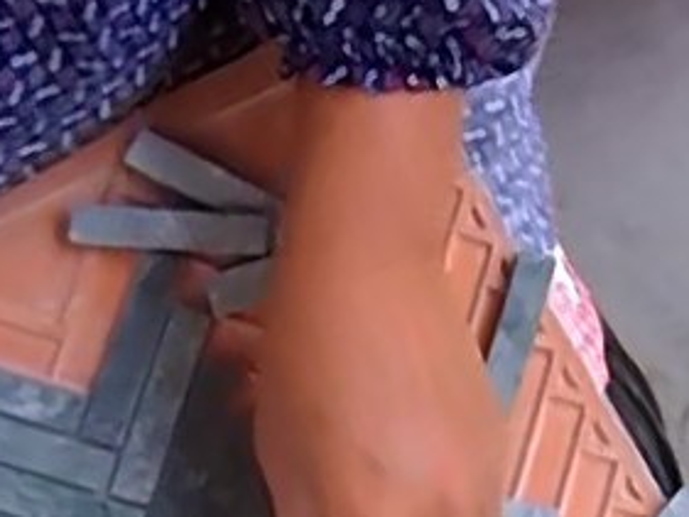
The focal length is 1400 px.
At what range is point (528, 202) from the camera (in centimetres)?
54.7

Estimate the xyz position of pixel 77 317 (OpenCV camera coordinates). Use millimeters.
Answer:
(-88, 19, 467)

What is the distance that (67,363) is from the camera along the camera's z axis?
0.463 metres

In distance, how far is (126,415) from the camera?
456 mm

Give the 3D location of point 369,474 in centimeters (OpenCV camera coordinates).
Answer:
(0.7, 5.9, 38.2)

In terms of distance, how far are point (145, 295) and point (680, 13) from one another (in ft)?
2.109

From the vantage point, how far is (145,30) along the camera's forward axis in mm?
417

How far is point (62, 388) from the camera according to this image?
45.8cm

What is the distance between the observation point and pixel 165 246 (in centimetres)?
46.5

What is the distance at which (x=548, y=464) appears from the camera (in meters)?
0.468

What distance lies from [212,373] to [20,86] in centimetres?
11.9

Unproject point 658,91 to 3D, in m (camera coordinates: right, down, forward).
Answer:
(0.228, -0.121, 1.008)

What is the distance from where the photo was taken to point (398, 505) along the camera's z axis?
38.0 centimetres

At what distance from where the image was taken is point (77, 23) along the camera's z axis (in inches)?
15.10

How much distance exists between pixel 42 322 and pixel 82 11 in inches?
4.98
